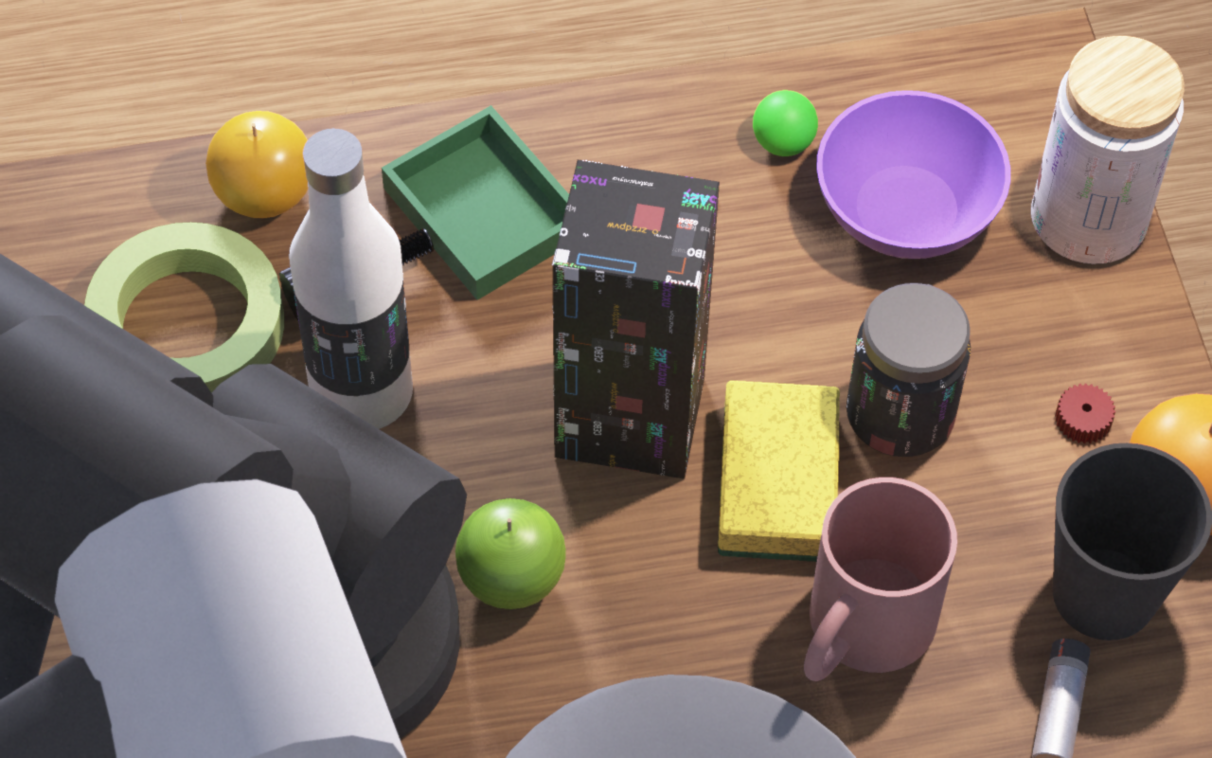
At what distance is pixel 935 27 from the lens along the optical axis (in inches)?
108.31

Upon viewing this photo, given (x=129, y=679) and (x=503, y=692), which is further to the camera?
(x=503, y=692)

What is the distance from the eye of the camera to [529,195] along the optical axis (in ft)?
5.585

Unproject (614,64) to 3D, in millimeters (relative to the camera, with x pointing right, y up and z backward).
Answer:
(9, 304, -2722)

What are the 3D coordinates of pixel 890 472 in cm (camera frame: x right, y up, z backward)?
(16.3, -5.3, -160.7)

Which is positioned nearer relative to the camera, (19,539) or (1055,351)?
(19,539)

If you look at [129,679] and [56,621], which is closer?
[129,679]

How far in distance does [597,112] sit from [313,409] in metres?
0.407

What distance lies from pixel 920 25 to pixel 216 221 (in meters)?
1.216

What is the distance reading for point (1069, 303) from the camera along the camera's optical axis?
1.669 metres

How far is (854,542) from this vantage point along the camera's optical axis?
1552 mm

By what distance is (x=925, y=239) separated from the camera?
1.687m

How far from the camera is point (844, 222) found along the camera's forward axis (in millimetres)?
1647

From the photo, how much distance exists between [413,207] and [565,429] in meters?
0.187

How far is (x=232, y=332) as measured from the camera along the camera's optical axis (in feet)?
5.421

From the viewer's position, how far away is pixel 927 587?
146.6 centimetres

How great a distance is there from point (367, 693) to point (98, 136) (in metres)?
1.850
